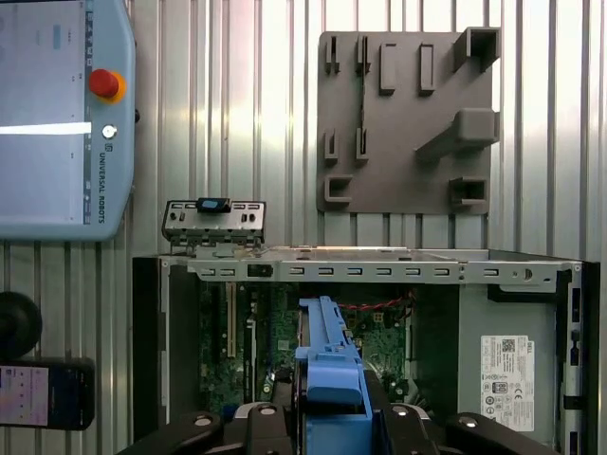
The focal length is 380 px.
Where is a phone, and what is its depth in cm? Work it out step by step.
Pixel: (49, 395)
Edge pixels: (47, 361), (47, 427)
Apparent size = 427 - 361 = 66 px
Physical size ≈ 8.2 cm
Depth = focal length × physical size / apparent size = 380 × 8.2 / 66 = 47.2 cm
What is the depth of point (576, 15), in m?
0.450
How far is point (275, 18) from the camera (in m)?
0.457
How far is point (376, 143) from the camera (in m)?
0.444
